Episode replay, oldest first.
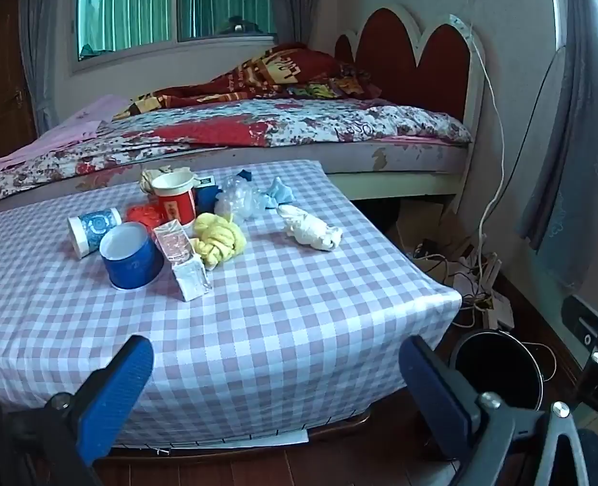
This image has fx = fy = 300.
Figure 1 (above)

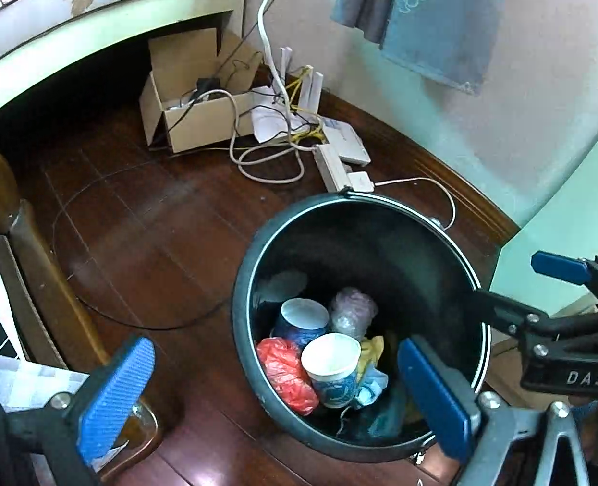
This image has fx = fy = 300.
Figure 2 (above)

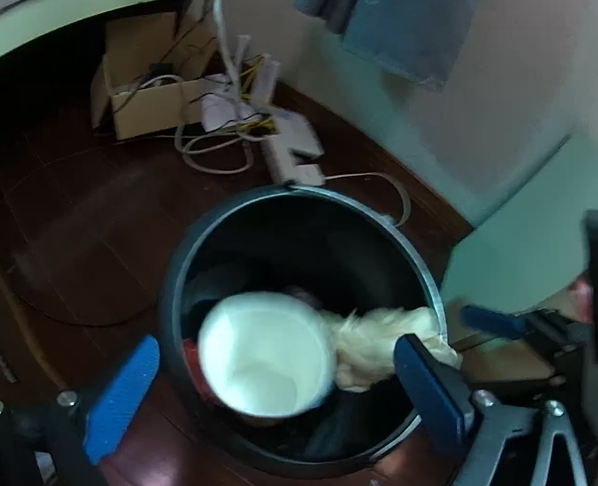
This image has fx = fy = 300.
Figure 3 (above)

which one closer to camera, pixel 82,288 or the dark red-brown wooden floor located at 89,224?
pixel 82,288
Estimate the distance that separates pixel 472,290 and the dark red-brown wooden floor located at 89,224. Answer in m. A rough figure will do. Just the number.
0.69
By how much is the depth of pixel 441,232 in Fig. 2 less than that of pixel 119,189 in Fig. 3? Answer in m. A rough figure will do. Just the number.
0.19
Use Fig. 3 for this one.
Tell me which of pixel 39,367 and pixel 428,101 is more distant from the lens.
pixel 428,101
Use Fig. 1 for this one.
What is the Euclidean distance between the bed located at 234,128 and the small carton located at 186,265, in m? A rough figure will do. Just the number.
0.57
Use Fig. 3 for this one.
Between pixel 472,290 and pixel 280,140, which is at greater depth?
pixel 280,140
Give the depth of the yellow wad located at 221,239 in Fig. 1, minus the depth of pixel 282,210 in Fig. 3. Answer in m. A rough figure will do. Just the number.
0.07
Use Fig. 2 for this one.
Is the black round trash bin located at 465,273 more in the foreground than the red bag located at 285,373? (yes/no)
Yes
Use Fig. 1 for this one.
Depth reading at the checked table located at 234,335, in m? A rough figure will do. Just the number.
0.27
